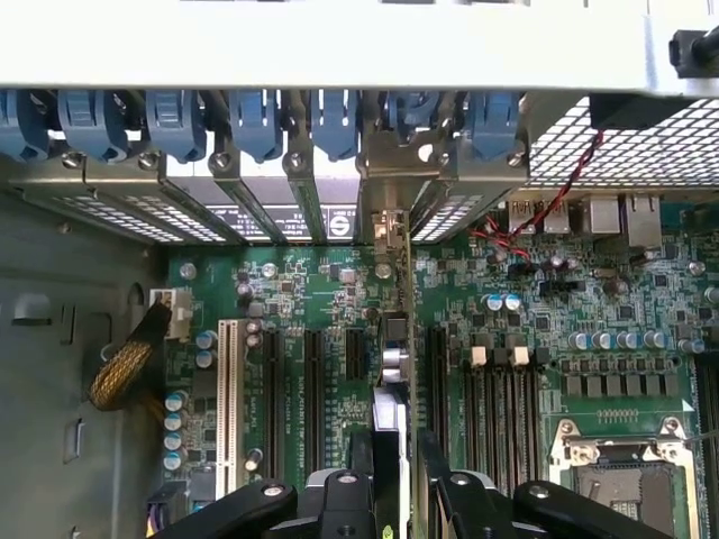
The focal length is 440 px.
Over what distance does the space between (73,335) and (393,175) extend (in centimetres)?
12.9

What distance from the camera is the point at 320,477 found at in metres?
0.10

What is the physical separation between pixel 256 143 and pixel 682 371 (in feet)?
0.80

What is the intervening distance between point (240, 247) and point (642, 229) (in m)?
0.20

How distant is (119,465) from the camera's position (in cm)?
18.9

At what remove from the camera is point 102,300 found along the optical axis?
179 millimetres

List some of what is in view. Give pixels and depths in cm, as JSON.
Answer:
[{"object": "motherboard", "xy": [629, 304], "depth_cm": 23.4}, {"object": "retaining clips", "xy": [242, 118], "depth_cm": 10.7}]

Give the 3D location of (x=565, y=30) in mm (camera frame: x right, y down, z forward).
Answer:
(39, -46, 83)

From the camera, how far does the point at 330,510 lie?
0.274ft

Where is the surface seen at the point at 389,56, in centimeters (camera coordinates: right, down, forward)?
(0.6, -4.0, 8.1)

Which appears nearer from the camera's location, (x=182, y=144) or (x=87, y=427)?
(x=182, y=144)

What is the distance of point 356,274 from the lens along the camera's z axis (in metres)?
0.23

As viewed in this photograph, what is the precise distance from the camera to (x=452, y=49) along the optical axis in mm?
82

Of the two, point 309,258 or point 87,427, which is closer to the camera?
point 87,427

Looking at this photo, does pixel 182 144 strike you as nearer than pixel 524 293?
Yes

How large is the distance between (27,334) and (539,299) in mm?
220

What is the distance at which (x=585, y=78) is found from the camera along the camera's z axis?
83 mm

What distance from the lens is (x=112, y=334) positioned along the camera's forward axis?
0.612 feet
